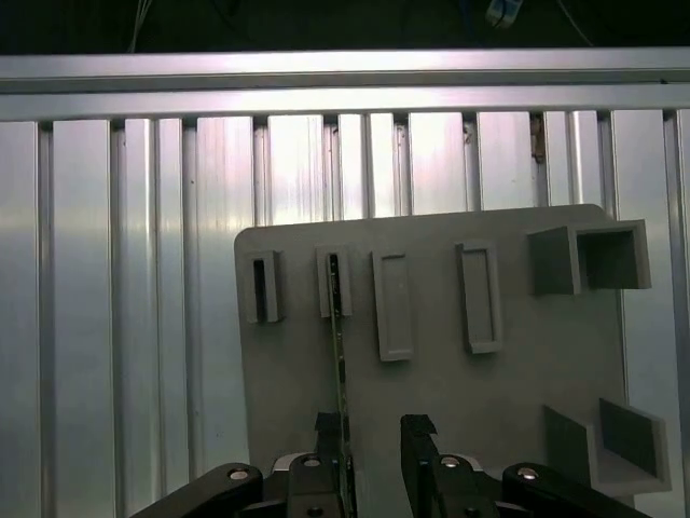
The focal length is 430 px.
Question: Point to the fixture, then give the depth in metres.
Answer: (519,377), 0.230 m

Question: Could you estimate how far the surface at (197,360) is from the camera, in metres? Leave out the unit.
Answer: 0.235

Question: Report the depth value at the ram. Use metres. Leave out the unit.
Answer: 0.224

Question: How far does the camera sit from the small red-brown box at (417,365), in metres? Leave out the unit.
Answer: no small red-brown box in this image

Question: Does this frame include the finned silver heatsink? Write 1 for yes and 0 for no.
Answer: 0

